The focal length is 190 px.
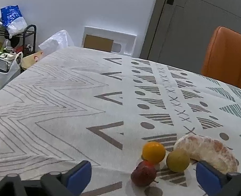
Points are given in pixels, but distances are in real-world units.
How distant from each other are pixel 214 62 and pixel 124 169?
608mm

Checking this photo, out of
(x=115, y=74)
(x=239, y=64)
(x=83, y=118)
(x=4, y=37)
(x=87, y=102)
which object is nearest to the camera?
(x=83, y=118)

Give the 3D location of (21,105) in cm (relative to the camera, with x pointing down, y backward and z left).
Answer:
(0.6, -24.1, 13.7)

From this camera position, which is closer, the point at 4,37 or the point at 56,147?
the point at 56,147

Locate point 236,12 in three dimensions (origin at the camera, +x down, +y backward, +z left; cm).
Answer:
(-80.2, -139.4, -99.8)

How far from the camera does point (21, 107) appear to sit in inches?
9.38

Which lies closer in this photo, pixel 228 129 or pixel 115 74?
pixel 228 129

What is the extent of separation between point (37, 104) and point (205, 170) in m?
0.220

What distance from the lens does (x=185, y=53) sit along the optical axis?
1.642m

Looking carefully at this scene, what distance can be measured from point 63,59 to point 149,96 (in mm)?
204

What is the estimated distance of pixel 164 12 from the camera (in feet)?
4.900

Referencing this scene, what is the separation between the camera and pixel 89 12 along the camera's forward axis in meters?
1.549

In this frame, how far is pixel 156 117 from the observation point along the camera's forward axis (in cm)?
27.1

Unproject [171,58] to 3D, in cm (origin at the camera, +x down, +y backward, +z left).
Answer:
(-36.5, -167.8, -45.0)

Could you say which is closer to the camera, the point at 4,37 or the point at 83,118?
the point at 83,118

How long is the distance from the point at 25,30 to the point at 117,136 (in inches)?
63.37

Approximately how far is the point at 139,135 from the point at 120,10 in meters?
1.513

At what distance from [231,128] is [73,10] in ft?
5.310

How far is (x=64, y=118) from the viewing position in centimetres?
23.4

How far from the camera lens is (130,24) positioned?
1.576m

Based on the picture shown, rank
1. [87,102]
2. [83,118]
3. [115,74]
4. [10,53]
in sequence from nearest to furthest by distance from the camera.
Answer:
1. [83,118]
2. [87,102]
3. [115,74]
4. [10,53]

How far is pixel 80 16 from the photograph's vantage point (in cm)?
156.8

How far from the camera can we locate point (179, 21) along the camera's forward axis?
1516 millimetres
